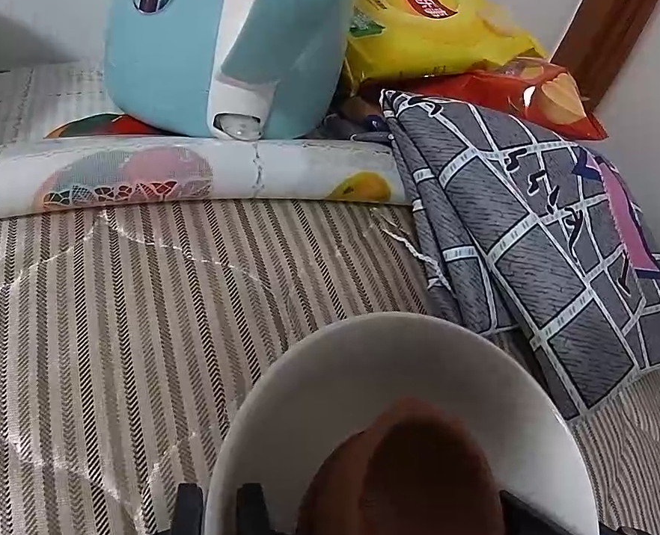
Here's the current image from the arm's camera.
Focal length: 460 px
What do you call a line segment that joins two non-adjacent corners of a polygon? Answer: It is called a diagonal.
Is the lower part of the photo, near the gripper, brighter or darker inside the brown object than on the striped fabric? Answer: The inside of the brown object is darker than the striped fabric.
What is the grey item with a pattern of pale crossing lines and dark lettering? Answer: A folded checked cloth
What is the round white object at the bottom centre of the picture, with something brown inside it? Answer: Bowl
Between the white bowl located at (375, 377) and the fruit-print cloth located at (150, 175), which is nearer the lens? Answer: The white bowl.
